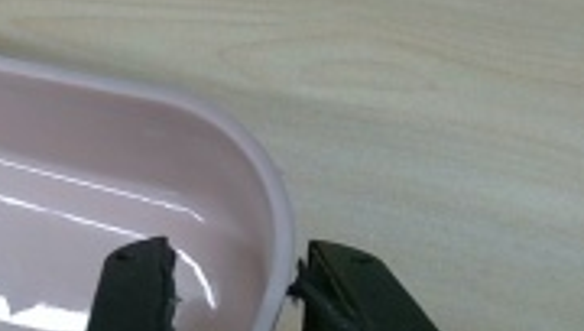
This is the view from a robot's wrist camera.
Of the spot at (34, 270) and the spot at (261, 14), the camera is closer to the spot at (34, 270).
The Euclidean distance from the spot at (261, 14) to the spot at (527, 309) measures four inches.
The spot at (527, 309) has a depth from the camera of seven inches.
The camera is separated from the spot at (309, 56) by eight inches.
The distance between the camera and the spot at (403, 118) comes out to eight inches.
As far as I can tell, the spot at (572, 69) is eight inches from the camera.
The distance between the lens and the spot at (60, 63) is nine inches.
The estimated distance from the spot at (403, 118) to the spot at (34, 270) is four inches.
